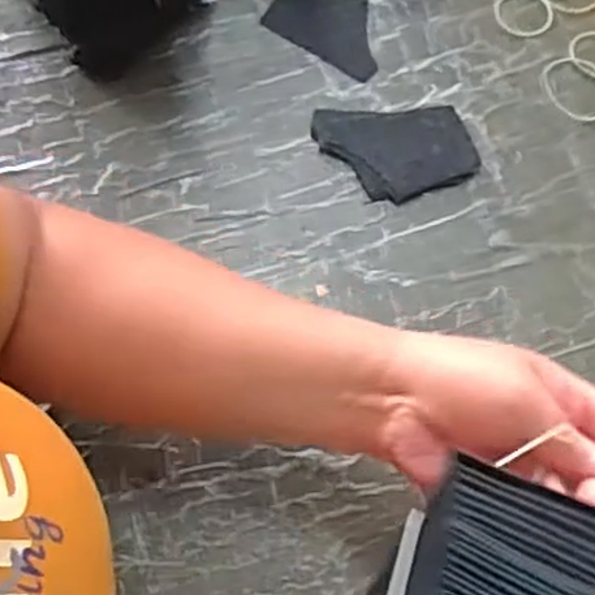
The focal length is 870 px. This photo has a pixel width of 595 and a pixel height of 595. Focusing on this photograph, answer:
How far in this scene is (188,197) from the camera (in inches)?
21.95

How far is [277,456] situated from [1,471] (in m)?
0.214

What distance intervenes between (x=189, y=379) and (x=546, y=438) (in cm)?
16.4

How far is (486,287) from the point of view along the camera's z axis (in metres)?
0.544

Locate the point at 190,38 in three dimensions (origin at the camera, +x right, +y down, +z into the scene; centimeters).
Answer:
(-7.4, -18.1, 60.2)

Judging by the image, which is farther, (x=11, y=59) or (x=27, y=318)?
(x=11, y=59)

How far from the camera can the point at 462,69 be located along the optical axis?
1.992 ft

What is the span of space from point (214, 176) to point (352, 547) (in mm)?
247

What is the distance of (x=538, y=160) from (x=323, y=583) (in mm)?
309

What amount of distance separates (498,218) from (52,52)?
321 mm

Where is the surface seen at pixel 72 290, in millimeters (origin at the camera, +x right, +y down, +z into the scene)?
(-107, -3, 412)

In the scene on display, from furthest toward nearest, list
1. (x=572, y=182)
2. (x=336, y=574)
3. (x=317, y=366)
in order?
(x=572, y=182)
(x=336, y=574)
(x=317, y=366)

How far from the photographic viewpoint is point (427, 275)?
21.45 inches

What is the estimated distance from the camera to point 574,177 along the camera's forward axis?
578 millimetres

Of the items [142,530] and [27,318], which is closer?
[27,318]

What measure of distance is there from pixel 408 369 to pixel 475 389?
3.1cm

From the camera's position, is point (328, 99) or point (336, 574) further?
point (328, 99)

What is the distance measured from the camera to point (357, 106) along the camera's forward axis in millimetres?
589

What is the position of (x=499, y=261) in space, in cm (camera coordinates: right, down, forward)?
(12.8, -2.3, 55.1)

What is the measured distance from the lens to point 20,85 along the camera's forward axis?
0.581m

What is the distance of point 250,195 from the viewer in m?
0.559

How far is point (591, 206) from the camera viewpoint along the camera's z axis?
570mm

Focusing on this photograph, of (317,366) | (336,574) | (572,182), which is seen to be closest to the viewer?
(317,366)
